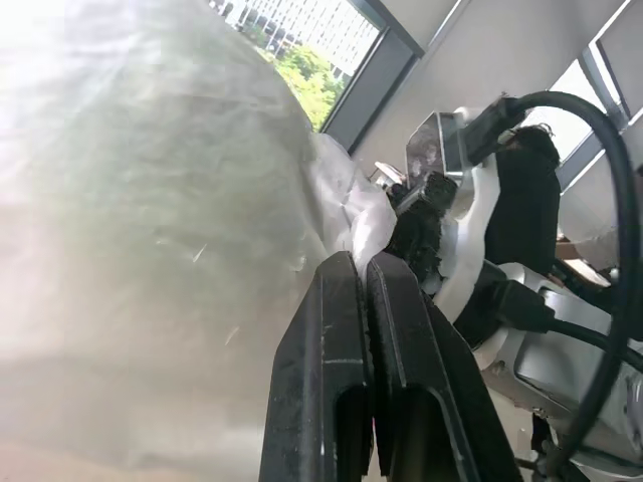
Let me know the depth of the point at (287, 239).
102 mm.
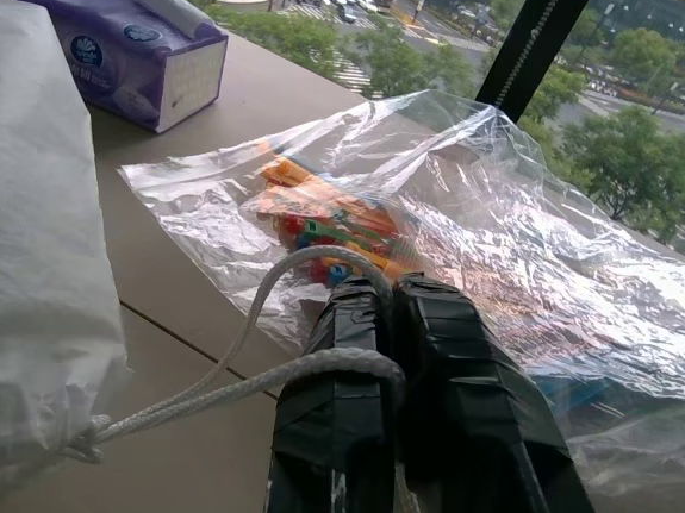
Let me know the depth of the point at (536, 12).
589 mm.
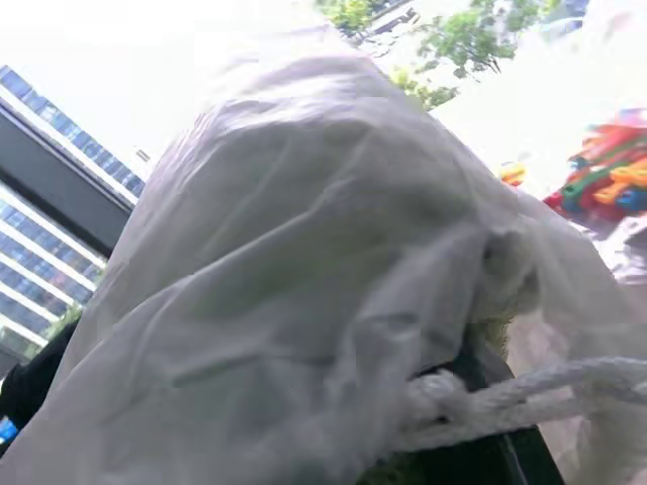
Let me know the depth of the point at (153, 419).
60 mm.
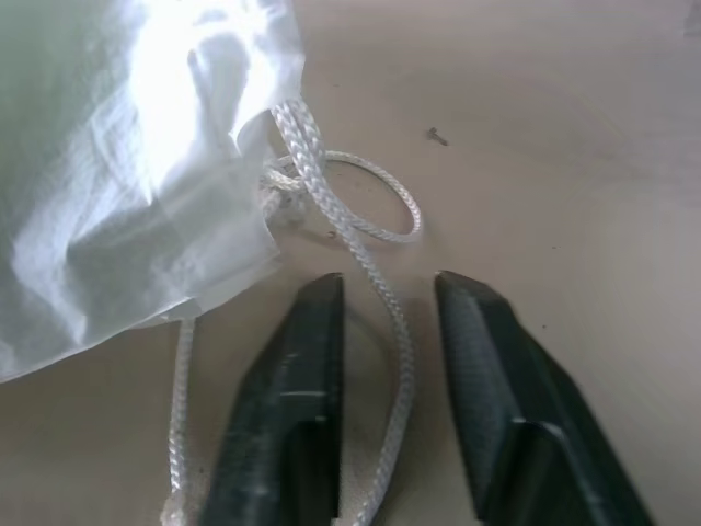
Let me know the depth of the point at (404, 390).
100 mm.
